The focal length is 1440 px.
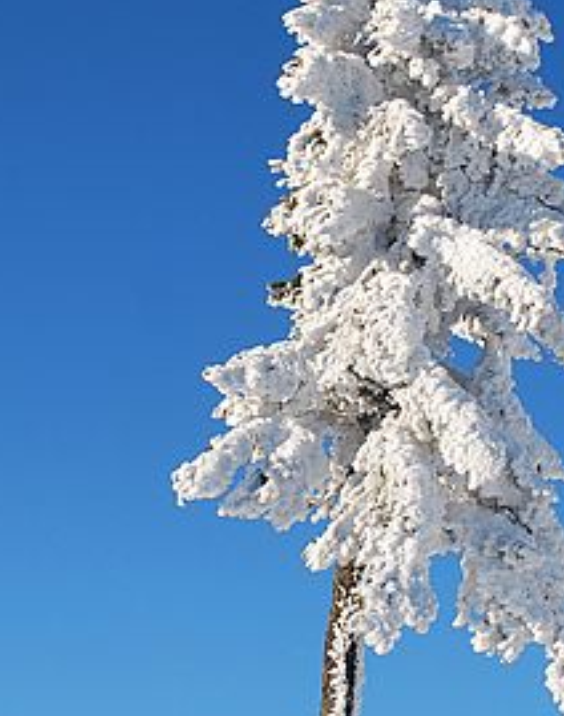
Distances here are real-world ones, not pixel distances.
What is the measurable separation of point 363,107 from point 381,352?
397cm

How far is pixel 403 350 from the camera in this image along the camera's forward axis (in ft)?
60.5

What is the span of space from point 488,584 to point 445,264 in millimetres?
4301

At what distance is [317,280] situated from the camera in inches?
783

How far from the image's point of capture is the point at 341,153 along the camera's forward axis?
2057 cm

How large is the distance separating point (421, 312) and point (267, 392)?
7.53 feet

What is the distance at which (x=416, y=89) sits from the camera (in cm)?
2086

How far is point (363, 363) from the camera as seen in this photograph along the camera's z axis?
1888 centimetres

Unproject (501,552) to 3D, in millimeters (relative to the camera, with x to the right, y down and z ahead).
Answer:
(2853, 2516, 18724)

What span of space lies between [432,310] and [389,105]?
2.93 meters

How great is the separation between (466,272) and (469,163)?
1935 mm

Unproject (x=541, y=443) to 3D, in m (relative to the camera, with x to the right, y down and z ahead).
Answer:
(3.46, 1.13, 19.14)

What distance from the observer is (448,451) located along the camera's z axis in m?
18.1

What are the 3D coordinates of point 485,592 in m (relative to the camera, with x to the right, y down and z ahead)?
(2.63, 3.01, 18.63)

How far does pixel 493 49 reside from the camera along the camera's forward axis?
2047 centimetres

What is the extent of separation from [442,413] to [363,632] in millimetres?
2876

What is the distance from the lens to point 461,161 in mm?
20152

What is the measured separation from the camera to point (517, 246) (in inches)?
778
